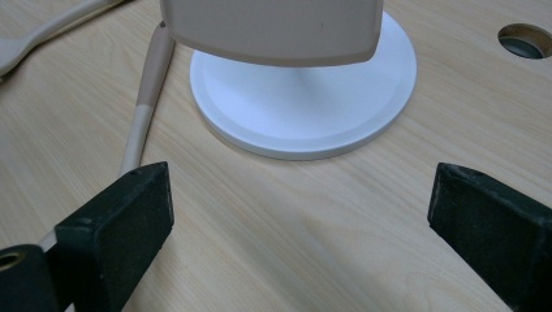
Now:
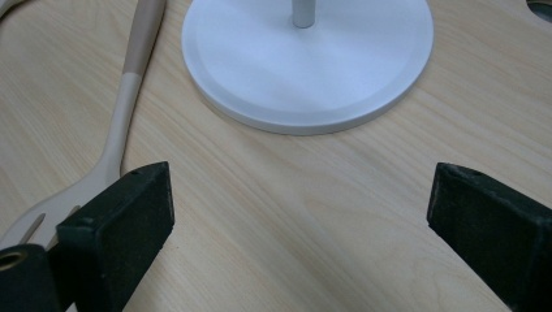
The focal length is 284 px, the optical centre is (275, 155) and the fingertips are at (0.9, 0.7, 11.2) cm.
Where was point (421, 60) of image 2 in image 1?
[406, 91]
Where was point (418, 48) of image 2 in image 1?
[403, 81]
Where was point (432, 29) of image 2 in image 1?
[416, 63]
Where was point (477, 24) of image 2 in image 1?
[455, 58]
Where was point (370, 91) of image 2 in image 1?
[361, 120]
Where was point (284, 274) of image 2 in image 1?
[286, 290]
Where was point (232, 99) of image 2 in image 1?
[236, 127]
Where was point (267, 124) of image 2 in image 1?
[268, 150]
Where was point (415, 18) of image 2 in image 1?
[400, 54]
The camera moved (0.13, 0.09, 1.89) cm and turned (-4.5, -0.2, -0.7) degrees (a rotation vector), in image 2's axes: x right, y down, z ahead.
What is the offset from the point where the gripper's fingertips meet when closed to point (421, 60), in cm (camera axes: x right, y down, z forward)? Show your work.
Match in image 1: (406, 91)
Lens distortion: small
Corrected for the turn = (406, 91) rotated by (4.5, 0.2, 0.7) degrees = (411, 69)
Disparity in x = 411 - 421 = -10 px
Pixels from centre = 411 - 275 = 136 px
Depth = (focal length * move right - pixels from centre * move ahead) / disparity = (284 * 0.13 - 136 * 1.89) / (-10) = (36.92 - 257.04) / (-10) = -220.12 / (-10) = 22.0 cm
Right of the camera: about 11.4 cm
Down from the camera: about -7.5 cm
From the fingertips = (right, down, depth) - fingertips = (11.4, -7.5, 22.0) - (0.9, 0.7, 11.2) = (10.5, -8.2, 10.8) cm
Would closing now pinch that exact spot? no
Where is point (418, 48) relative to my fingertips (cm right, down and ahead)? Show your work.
Match in image 1: (403, 81)
Lens distortion: small
Corrected for the turn = (403, 81) rotated by (4.5, 0.2, 0.7) degrees = (408, 58)
Disparity in x = 408 - 418 = -10 px
Pixels from centre = 408 - 275 = 133 px
Depth = (focal length * move right - pixels from centre * move ahead) / disparity = (284 * 0.13 - 133 * 1.89) / (-10) = (36.92 - 251.37) / (-10) = -214.45 / (-10) = 21.4 cm
Right of the camera = (x - centre x) * depth / focal length = (418 - 275) * 21.4 / 284 = 10.8 cm
Down from the camera = (y - centre y) * depth / focal length = (48 - 155) * 21.4 / 284 = -8.1 cm
From the fingertips = (right, down, depth) - fingertips = (10.8, -8.1, 21.4) - (0.9, 0.7, 11.2) = (9.9, -8.8, 10.2) cm
Would closing now pinch that exact spot? no
